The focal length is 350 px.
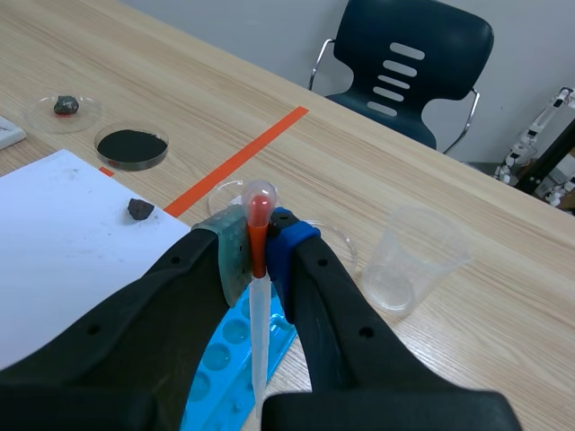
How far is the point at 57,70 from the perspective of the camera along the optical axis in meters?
0.54

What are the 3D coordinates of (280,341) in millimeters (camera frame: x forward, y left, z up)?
(307, 11, -112)

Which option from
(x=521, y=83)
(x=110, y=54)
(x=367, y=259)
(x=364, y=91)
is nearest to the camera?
(x=367, y=259)

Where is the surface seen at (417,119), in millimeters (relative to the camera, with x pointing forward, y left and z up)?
(1229, -436, 329)

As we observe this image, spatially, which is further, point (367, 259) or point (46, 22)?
point (46, 22)

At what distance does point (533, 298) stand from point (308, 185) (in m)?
0.31

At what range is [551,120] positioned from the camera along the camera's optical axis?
5.067ft

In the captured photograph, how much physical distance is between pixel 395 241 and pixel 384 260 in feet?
0.11

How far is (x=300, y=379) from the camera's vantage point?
12.14 inches

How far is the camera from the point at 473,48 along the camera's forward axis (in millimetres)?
996

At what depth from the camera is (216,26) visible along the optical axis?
1.20m

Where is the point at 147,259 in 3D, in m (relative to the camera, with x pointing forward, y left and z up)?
(0.355, 0.147, -0.046)

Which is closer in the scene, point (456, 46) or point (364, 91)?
point (456, 46)

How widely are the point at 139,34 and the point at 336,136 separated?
0.44 metres

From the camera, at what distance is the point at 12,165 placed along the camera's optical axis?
400 mm

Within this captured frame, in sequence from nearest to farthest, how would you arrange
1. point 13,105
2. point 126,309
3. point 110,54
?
point 126,309
point 13,105
point 110,54

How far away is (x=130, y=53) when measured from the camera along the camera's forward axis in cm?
61.8

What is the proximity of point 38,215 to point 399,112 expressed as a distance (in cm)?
114.4

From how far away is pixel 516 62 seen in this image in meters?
1.44

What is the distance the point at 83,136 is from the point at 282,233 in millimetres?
457

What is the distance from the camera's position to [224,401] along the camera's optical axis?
266 millimetres

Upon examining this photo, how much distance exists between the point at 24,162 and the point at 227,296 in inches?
16.93

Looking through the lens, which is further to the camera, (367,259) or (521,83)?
(521,83)
